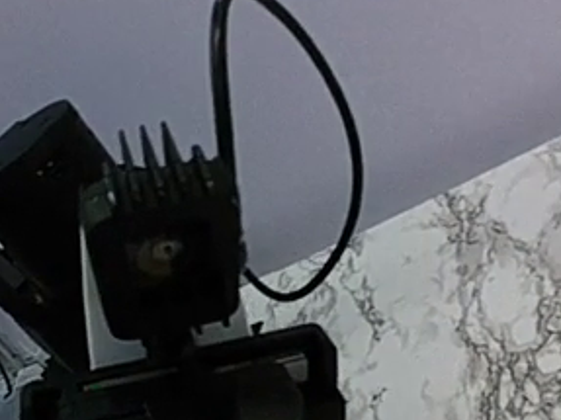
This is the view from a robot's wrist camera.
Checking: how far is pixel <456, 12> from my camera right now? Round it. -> roughly 71 centimetres
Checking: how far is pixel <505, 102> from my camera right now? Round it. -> roughly 77 centimetres
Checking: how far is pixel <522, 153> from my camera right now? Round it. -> roughly 80 centimetres
